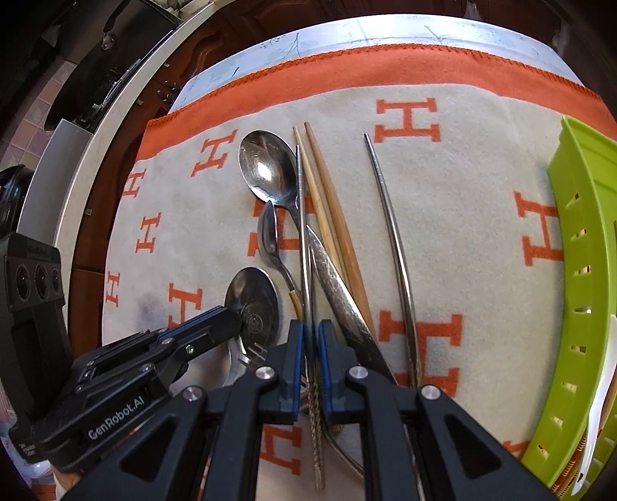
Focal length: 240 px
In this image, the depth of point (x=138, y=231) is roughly 223mm.
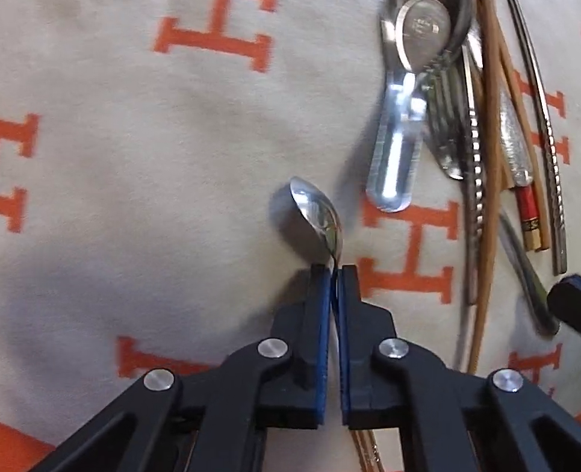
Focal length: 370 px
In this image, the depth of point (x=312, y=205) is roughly 125mm.
